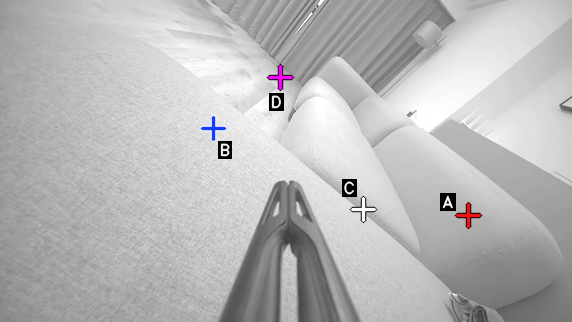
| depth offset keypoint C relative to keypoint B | 36.5 centimetres |
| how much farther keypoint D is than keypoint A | 196.9 centimetres |
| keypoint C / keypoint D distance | 246.0 centimetres |
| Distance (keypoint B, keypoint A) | 90.7 centimetres |
